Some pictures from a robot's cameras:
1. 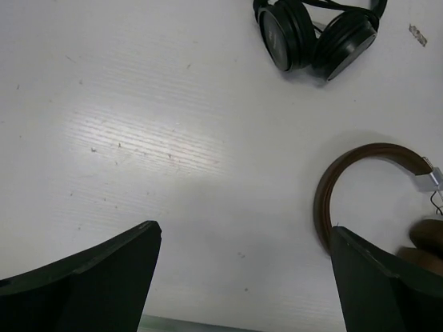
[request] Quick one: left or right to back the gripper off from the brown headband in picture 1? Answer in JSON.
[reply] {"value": "left"}
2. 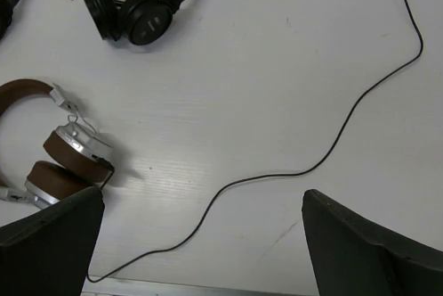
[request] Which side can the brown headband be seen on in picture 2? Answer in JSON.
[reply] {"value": "left"}
